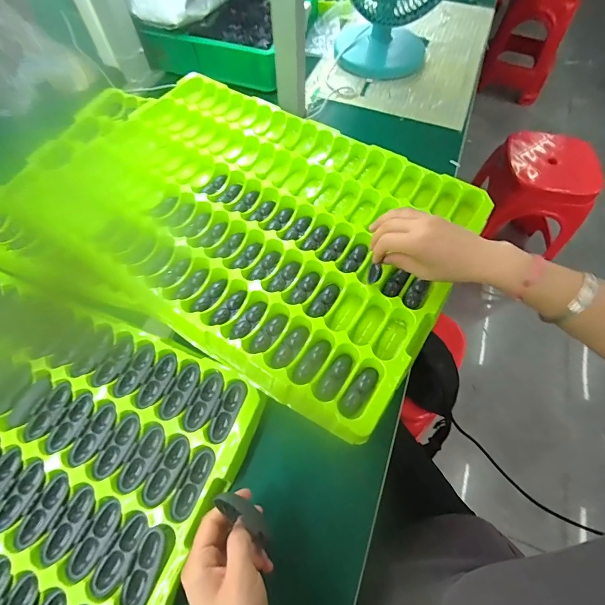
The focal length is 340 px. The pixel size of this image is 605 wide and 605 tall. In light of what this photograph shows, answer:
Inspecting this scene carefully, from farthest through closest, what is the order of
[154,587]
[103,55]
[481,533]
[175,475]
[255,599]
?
[103,55], [481,533], [175,475], [154,587], [255,599]

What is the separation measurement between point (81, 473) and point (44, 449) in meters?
0.052

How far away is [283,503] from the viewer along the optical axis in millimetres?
352

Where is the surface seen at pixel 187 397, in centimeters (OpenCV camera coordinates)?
(-13.2, 10.9, 38.9)

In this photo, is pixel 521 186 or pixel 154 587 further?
pixel 521 186

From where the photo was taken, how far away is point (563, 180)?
104.8 cm

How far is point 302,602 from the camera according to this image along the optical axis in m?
0.312

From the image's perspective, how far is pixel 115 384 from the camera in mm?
390

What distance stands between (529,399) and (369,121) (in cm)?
97.7

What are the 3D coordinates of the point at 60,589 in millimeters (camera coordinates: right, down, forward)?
(-214, 254, 298)

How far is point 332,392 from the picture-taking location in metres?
0.374

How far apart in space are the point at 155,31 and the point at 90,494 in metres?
0.781

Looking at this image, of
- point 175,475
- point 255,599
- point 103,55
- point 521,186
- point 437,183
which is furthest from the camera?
point 521,186

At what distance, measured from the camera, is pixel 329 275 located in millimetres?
429

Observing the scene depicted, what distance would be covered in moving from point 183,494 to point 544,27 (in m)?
2.398

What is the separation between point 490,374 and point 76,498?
1.126m

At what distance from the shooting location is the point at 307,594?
0.317 meters

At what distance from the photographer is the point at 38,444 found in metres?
0.356

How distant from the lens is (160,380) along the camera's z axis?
39.5 centimetres

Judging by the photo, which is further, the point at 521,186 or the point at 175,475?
the point at 521,186

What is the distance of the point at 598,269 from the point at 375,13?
1.310 meters

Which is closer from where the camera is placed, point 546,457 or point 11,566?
point 11,566

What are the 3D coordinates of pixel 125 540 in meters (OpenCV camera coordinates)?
(-0.170, 0.230, 0.325)
